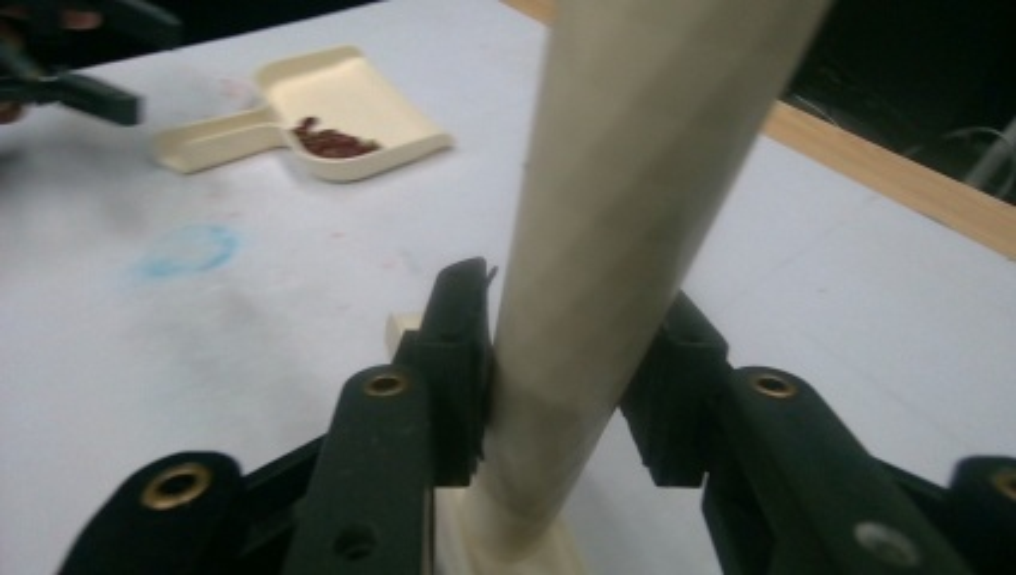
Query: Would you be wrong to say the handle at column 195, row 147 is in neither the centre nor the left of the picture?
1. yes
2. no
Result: 1
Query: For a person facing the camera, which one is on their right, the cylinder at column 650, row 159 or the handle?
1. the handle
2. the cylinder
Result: 1
